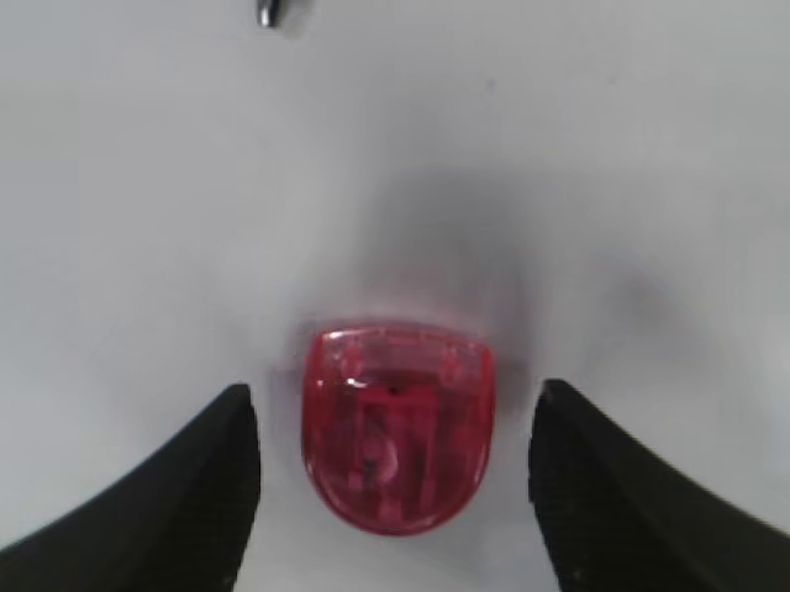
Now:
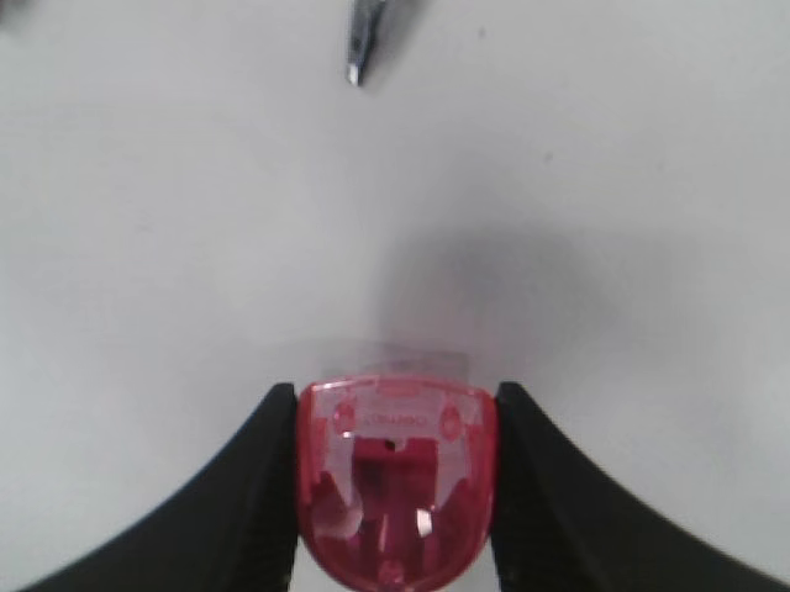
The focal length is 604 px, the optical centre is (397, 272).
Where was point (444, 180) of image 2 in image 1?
[382, 121]
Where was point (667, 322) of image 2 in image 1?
[647, 254]
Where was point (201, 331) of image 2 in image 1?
[139, 319]
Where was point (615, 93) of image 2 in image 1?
out of view
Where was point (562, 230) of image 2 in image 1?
[520, 163]
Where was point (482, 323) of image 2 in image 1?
[444, 278]
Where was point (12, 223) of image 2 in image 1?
out of view
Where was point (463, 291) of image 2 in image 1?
[419, 245]
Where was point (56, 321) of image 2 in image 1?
out of view
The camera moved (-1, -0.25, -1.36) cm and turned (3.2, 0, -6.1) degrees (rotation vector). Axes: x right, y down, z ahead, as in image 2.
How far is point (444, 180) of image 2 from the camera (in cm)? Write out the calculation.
In image 1: (382, 121)
Lens distortion: small
With the camera's turn undone = (382, 121) rotated by (-3.2, 0, 6.1) degrees = (396, 156)
Disparity in x = 396 - 444 = -48 px
Pixels from centre = 396 - 397 = -1 px
Depth = (focal length * move right - pixels from centre * move ahead) / disparity = (604 * (-1) - (-1) * (-1.36)) / (-48) = (-604 - 1.36) / (-48) = -605.36 / (-48) = 12.6 cm
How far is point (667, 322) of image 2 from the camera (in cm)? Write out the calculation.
In image 1: (647, 254)
Lens distortion: small
With the camera's turn undone = (647, 254) rotated by (-3.2, 0, 6.1) degrees = (646, 314)
Disparity in x = 646 - 667 = -21 px
Pixels from centre = 646 - 397 = 249 px
Depth = (focal length * move right - pixels from centre * move ahead) / disparity = (604 * (-1) - 249 * (-1.36)) / (-21) = (-604 - (-338.64)) / (-21) = -265.36 / (-21) = 12.6 cm
